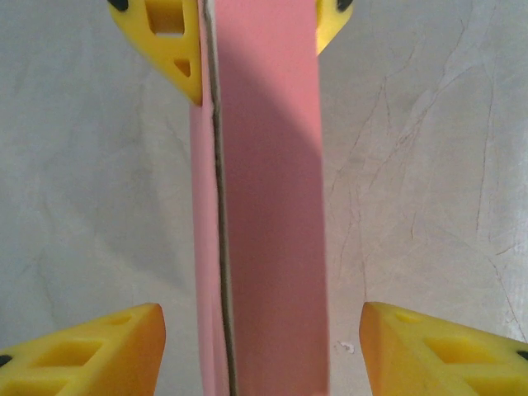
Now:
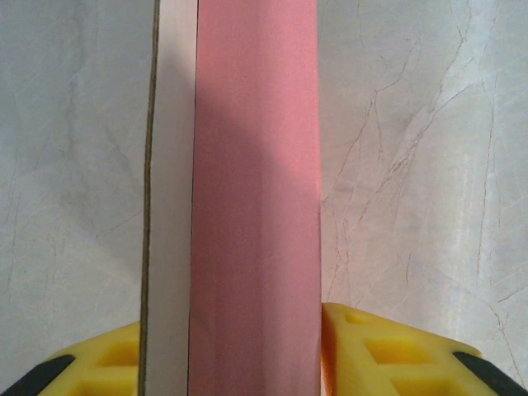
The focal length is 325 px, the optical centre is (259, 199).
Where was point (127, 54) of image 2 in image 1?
hidden
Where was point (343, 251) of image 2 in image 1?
[356, 211]
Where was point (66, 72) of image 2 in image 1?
[137, 77]
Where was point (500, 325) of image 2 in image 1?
[498, 275]
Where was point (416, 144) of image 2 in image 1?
[420, 120]
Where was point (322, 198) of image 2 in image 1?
[337, 168]
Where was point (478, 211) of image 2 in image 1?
[477, 176]
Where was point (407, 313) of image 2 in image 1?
[411, 263]
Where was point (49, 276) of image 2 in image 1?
[122, 234]
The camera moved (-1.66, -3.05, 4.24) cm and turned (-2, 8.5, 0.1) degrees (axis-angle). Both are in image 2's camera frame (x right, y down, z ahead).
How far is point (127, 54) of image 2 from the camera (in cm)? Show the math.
In image 1: hidden, so can't triangulate
Estimated depth: about 22.6 cm
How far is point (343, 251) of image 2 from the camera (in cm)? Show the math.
In image 1: (356, 211)
Lens distortion: small
Corrected for the turn = (356, 211) rotated by (2, -8.5, -0.1) degrees = (305, 199)
Disparity in y = 199 - 251 = -52 px
Pixels from centre = 199 - 199 = 0 px
Depth = (focal length * move down - pixels from centre * move ahead) / disparity = (325 * (-3.05) - 0 * 4.24) / (-52) = (-991.25 - 0) / (-52) = -991.25 / (-52) = 19.1 cm
